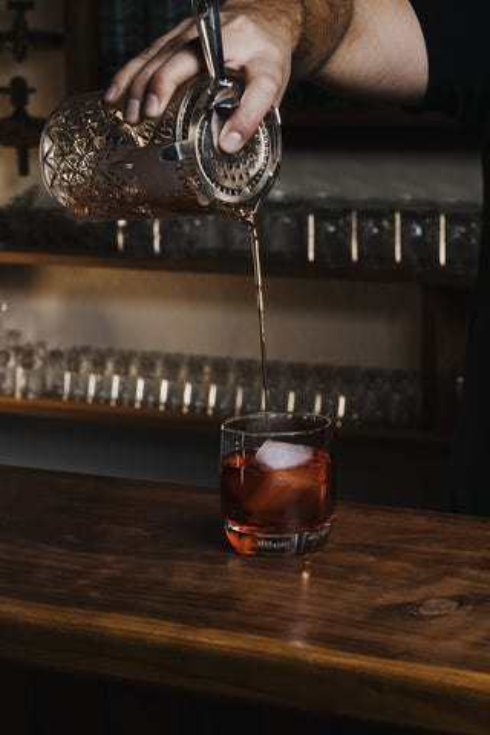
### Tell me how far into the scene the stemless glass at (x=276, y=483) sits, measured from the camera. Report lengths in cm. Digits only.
119

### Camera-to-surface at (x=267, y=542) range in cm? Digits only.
122

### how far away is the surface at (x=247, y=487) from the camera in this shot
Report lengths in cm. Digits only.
120

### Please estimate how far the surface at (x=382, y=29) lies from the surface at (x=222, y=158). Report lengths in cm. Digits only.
39

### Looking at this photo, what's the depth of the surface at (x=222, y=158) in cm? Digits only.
128

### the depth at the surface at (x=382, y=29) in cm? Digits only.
161

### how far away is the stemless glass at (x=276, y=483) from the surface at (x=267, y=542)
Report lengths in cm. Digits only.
5

